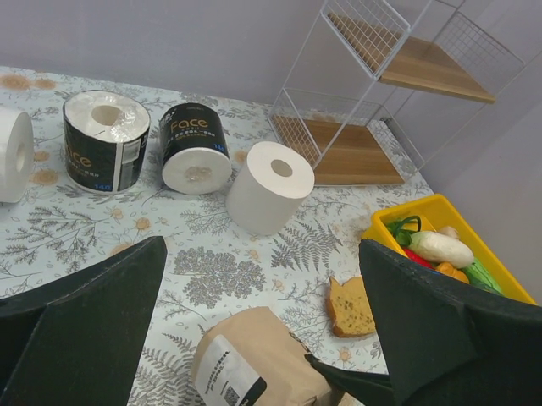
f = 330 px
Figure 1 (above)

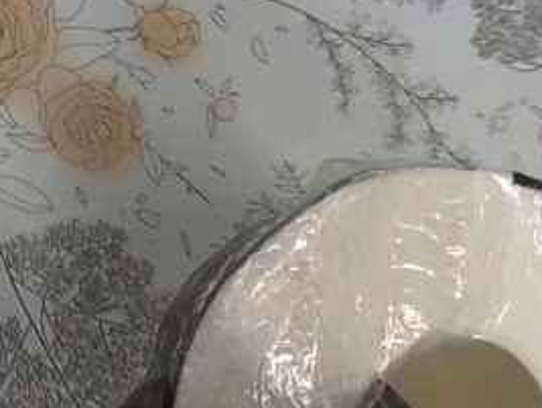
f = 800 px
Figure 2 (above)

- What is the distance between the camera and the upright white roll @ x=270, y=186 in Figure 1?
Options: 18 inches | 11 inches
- 18 inches
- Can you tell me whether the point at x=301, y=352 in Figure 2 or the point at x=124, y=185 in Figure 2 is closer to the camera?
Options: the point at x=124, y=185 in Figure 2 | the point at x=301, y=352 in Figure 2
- the point at x=301, y=352 in Figure 2
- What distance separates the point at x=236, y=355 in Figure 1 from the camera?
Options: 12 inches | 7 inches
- 12 inches
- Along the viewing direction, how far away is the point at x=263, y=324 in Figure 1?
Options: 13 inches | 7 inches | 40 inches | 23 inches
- 13 inches
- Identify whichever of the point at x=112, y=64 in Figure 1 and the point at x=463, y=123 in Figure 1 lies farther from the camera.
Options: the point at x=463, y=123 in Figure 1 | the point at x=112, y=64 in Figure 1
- the point at x=463, y=123 in Figure 1
